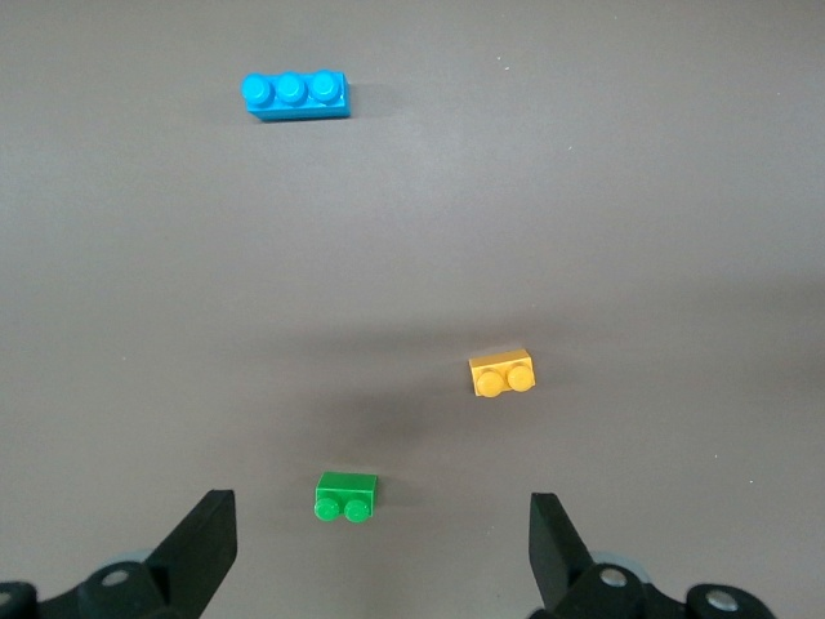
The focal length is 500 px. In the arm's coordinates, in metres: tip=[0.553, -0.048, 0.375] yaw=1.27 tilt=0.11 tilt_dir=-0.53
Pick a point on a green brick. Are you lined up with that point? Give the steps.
Green brick: at (344, 497)
Where the gripper would land: (416, 303)
Gap right in the picture ≈ -0.079 m
Gap up in the picture ≈ -0.204 m
Picture right, in the arm's axes = (cos(yaw), sin(yaw)) = (cos(1.27), sin(1.27)) = (0.296, 0.955)
Picture up, in the arm's axes = (-sin(yaw), cos(yaw)) = (-0.955, 0.296)
Move = gap right * picture right + gap up * picture up = -0.079 * (0.296, 0.955) + (-0.204) * (-0.955, 0.296) = (0.171, -0.136) m
Target = tip + move = (0.553, -0.048) + (0.171, -0.136) = (0.724, -0.184) m
Length of the move = sqrt(0.171^2 + (-0.136)^2) = 0.218 m
Lined up (within 0.02 m)? 0.218 >= 0.02, so no
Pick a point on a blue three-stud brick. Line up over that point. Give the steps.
Blue three-stud brick: at (295, 94)
Where the gripper would land: (416, 303)
Gap right in the picture ≈ -0.107 m
Gap up in the picture ≈ 0.206 m
Picture right, in the arm's axes = (cos(yaw), sin(yaw)) = (cos(1.27), sin(1.27)) = (0.296, 0.955)
Picture up, in the arm's axes = (-sin(yaw), cos(yaw)) = (-0.955, 0.296)
Move = gap right * picture right + gap up * picture up = -0.107 * (0.296, 0.955) + 0.206 * (-0.955, 0.296) = (-0.228, -0.041) m
Target = tip + move = (0.553, -0.048) + (-0.228, -0.041) = (0.325, -0.089) m
Length of the move = sqrt((-0.228)^2 + (-0.041)^2) = 0.232 m
Lined up to begin with (within 0.02 m)? 0.232 >= 0.02, so no
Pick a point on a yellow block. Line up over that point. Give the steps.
Yellow block: at (502, 375)
Where the gripper would land: (416, 303)
Gap right in the picture ≈ 0.088 m
Gap up in the picture ≈ -0.068 m
Picture right, in the arm's axes = (cos(yaw), sin(yaw)) = (cos(1.27), sin(1.27)) = (0.296, 0.955)
Picture up, in the arm's axes = (-sin(yaw), cos(yaw)) = (-0.955, 0.296)
Move = gap right * picture right + gap up * picture up = 0.088 * (0.296, 0.955) + (-0.068) * (-0.955, 0.296) = (0.091, 0.064) m
Target = tip + move = (0.553, -0.048) + (0.091, 0.064) = (0.644, 0.016) m
Length of the move = sqrt(0.091^2 + 0.064^2) = 0.111 m
Lined up to begin with (within 0.02 m)? 0.111 >= 0.02, so no
